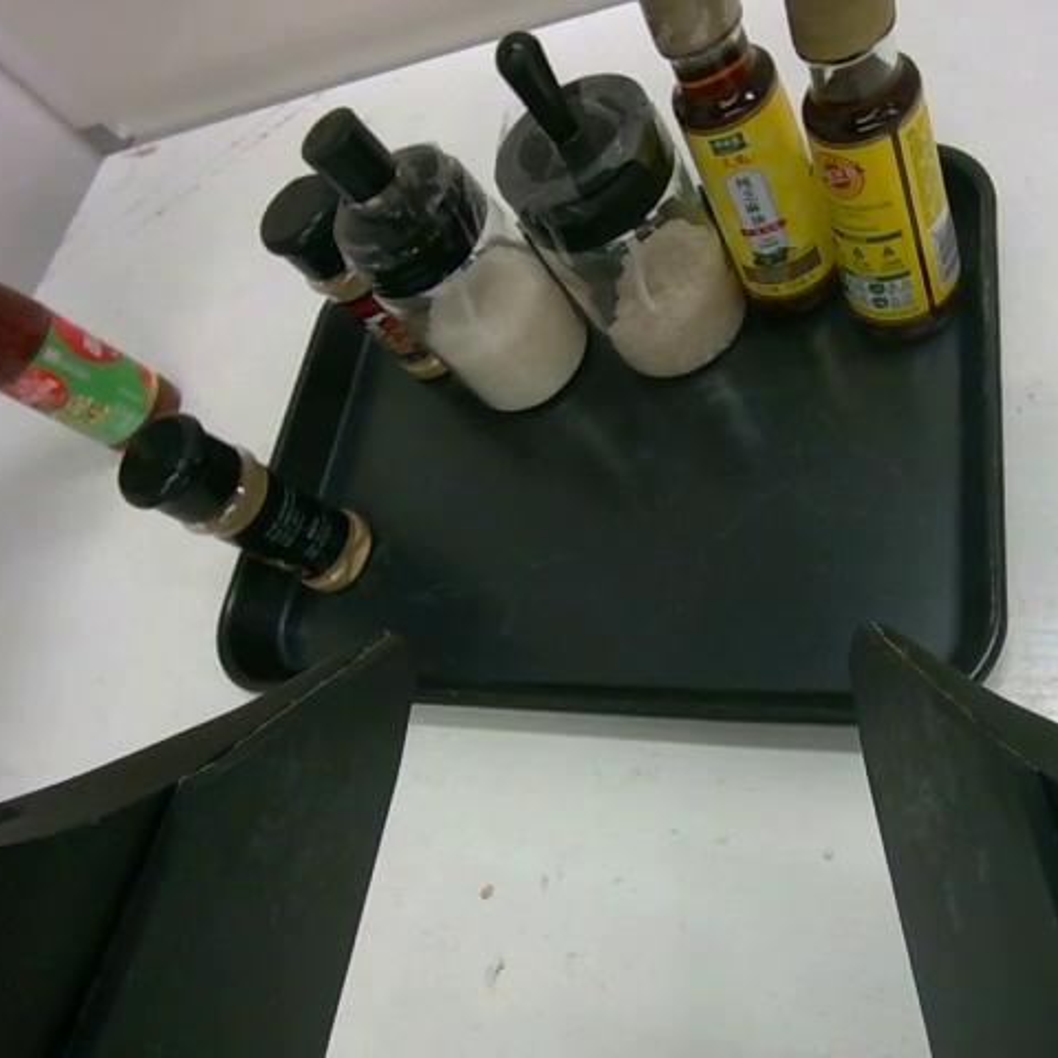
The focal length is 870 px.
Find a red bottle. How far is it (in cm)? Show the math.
Location: (9, 342)
Endpoints: (29, 405), (69, 324)
Apparent span = √((69 - 29)² + (405 - 324)²) = 90 px
True span ≈ 4.9 cm
Depth = focal length × true span / apparent span = 870 × 4.9 / 90 = 47.4 cm
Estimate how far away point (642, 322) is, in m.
0.353
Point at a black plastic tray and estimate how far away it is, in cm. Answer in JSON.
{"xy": [638, 545], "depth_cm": 35.6}
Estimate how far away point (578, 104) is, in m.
0.303
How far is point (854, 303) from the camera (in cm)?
33.5
